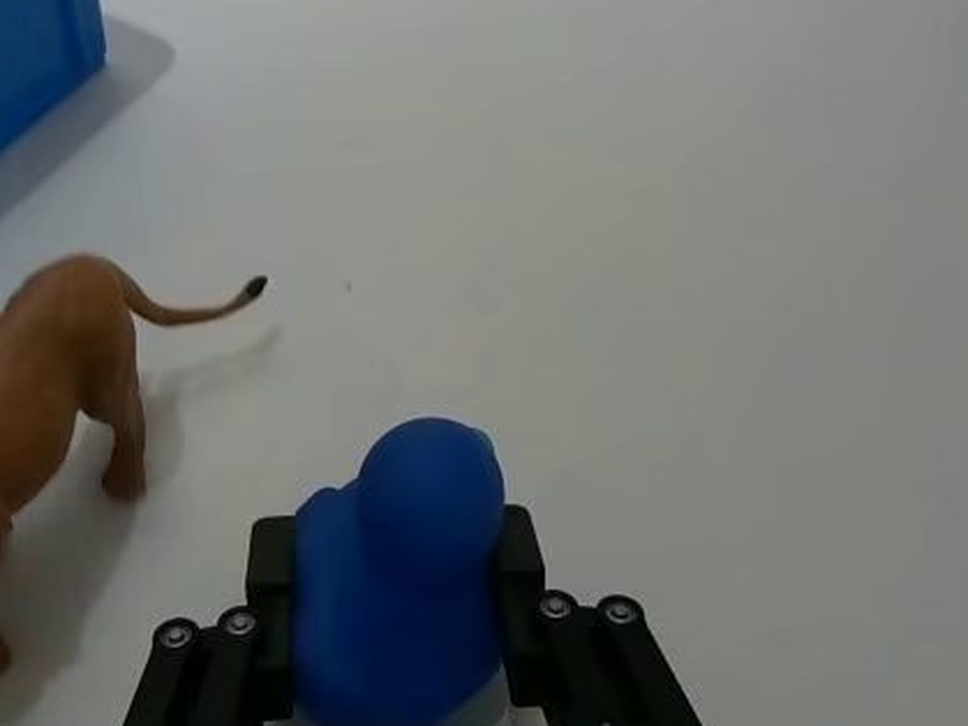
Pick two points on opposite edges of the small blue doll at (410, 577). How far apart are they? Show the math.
True size: about 3.3 cm
Opposite edges: (295, 575), (489, 580)
Apparent size = sqrt((489 - 295)^2 + (580 - 575)^2) = 194 px
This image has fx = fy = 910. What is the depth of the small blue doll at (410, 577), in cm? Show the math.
Depth = focal length * true size / apparent size = 910 * 3.3 / 194 = 15.5 cm
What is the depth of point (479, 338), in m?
0.229
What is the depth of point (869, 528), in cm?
20.0
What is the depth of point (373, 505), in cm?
15.2
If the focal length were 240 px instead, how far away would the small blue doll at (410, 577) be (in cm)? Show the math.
Depth = focal length * true size / apparent size = 240 * 3.3 / 194 = 4.1 cm
